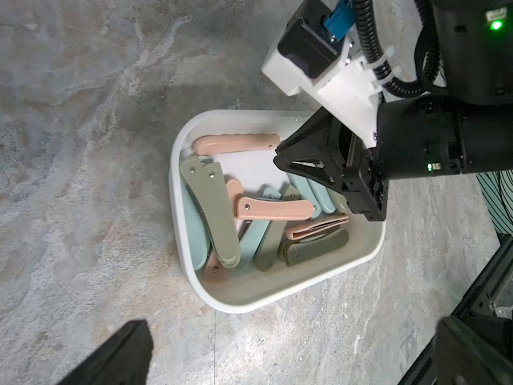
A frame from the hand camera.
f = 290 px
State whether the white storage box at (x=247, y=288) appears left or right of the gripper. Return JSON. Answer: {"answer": "left"}
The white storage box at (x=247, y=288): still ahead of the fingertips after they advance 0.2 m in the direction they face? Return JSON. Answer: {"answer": false}
